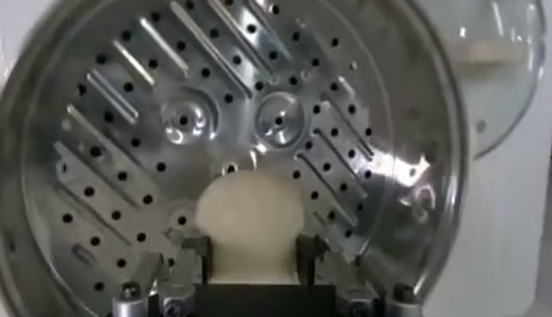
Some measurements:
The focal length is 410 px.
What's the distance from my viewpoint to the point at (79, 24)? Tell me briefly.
Depth: 22.6 centimeters.
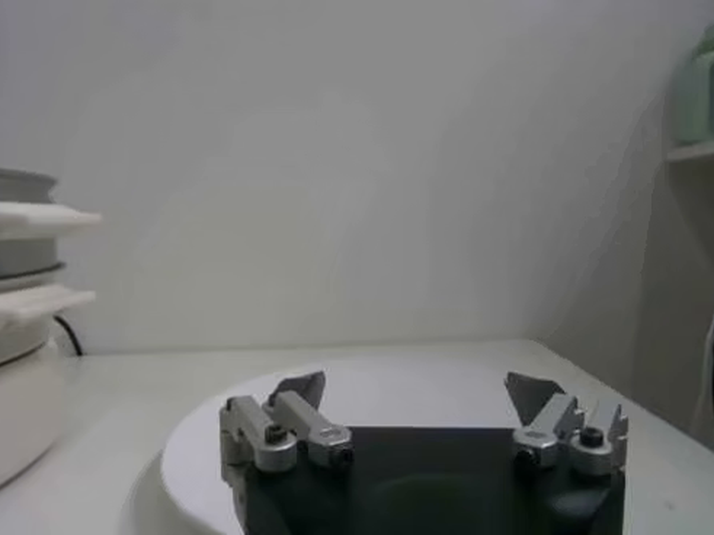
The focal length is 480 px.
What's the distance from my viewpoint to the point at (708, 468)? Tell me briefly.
Depth: 33.4 centimeters.
